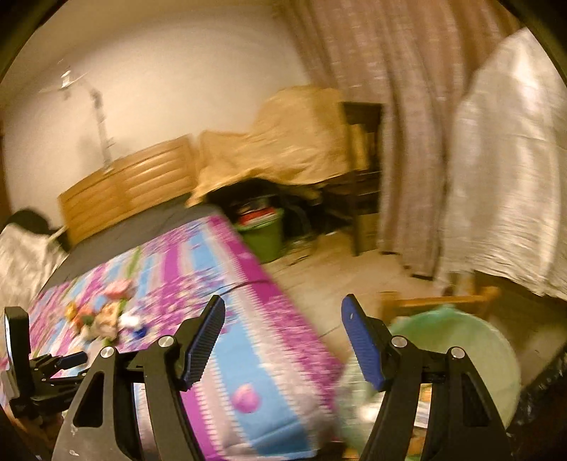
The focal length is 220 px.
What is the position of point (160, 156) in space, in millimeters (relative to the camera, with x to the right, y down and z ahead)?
(-1119, -767, 1646)

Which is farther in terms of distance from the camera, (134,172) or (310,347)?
(134,172)

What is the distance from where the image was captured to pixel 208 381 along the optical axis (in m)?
0.27

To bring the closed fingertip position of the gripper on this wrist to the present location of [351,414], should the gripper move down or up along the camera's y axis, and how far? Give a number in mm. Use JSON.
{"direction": "down", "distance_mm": 179}

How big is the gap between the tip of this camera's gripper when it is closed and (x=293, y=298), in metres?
1.10

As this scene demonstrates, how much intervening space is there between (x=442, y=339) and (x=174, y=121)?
7.401ft

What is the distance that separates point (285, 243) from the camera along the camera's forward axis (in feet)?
5.38

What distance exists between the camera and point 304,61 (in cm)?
161.6

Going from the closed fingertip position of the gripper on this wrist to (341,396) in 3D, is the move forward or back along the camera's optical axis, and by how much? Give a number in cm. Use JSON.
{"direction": "forward", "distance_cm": 10.2}

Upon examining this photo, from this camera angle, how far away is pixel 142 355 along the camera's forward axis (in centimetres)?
6.7

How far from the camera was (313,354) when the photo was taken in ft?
1.00

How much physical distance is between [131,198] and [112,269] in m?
1.16

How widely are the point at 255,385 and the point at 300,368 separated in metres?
0.07

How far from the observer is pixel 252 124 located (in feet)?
6.31

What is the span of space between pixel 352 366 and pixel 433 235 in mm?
1031

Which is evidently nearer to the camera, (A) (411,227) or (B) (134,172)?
(A) (411,227)

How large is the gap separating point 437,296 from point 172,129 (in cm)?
235.1

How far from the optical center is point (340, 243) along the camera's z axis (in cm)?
164.1

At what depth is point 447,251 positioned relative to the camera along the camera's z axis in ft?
2.48

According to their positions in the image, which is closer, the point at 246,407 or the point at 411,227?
the point at 246,407

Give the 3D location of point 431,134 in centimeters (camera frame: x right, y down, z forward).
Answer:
(75.9, -54.5, 82.7)

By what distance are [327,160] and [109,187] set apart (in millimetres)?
1896

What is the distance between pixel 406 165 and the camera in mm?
1021

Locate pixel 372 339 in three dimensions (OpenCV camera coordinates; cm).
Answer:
(3.8, 4.1, 8.0)

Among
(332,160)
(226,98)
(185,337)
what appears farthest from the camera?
(226,98)

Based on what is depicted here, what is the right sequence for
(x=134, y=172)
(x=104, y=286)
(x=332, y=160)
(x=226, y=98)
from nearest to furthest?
(x=104, y=286)
(x=332, y=160)
(x=134, y=172)
(x=226, y=98)

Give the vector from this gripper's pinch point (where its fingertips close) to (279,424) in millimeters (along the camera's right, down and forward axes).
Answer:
(-5, 203, 81)
